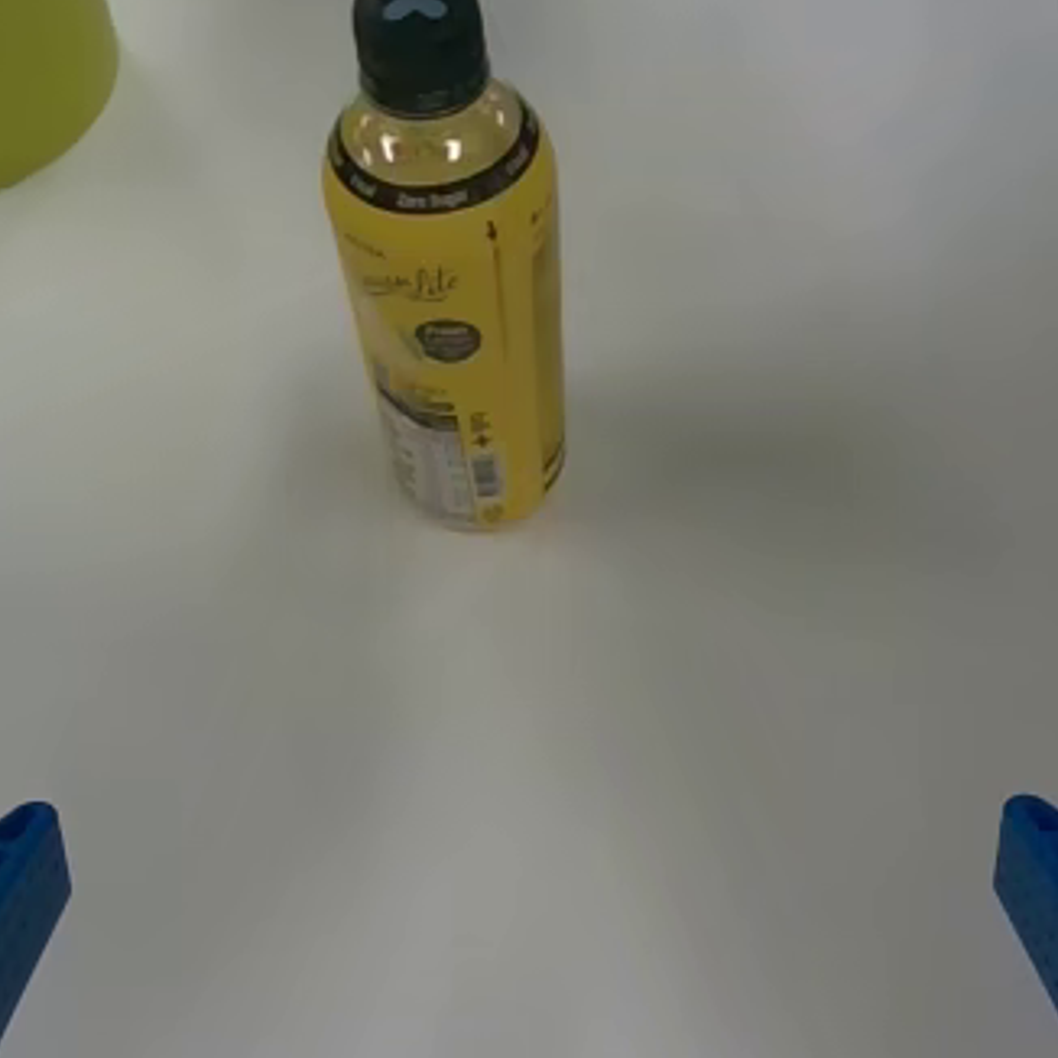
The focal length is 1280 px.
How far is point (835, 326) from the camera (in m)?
0.50
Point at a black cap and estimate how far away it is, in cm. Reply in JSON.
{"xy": [413, 37], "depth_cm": 29.1}
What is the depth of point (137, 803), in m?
0.41
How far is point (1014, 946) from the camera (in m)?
0.38
